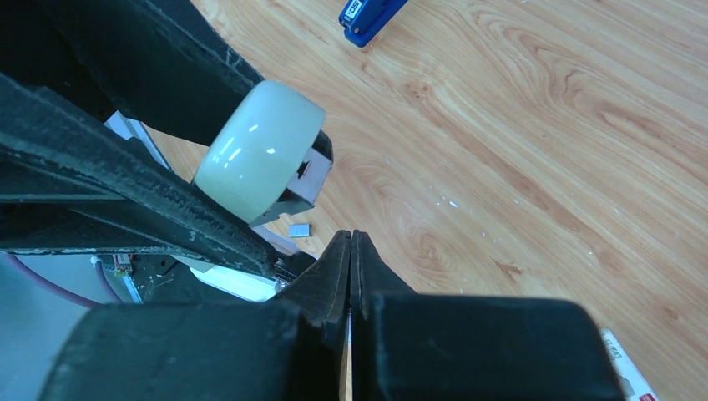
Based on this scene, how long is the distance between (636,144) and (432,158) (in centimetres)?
16.7

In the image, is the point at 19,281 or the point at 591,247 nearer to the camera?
the point at 591,247

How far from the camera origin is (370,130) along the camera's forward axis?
0.381m

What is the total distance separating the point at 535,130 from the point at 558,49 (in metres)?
0.084

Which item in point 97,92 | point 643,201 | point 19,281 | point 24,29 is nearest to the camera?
point 24,29

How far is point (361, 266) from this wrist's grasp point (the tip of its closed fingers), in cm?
4.7

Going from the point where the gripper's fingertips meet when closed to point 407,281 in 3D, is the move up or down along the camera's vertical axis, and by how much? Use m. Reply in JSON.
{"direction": "down", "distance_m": 0.058}

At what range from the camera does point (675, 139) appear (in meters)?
0.285

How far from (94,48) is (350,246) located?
0.093m

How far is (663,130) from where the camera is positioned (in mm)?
290

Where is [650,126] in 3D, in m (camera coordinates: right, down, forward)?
(0.249, -0.060, 0.293)

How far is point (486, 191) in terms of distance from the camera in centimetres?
32.6

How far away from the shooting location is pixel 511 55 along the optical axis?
0.348 metres

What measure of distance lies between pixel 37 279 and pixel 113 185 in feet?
1.080

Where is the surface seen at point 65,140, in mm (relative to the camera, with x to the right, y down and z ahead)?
(-51, -10, 63)

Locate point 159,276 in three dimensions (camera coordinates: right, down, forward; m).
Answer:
(-0.226, 0.092, 0.422)

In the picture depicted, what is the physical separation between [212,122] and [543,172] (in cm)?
29.8

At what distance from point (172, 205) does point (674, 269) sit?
1.128 feet

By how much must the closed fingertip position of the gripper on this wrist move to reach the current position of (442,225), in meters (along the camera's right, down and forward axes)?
(0.091, 0.007, 0.183)

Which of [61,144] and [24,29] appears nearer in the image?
[61,144]

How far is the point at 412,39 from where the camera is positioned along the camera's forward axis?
15.33 inches

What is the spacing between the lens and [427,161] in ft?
1.153

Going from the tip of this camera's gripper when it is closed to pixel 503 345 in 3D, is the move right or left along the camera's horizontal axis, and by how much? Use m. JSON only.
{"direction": "right", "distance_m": 0.019}

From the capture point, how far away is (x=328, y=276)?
9.5 cm

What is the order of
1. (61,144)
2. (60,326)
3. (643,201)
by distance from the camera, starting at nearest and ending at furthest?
(61,144), (643,201), (60,326)

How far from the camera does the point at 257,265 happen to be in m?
0.085
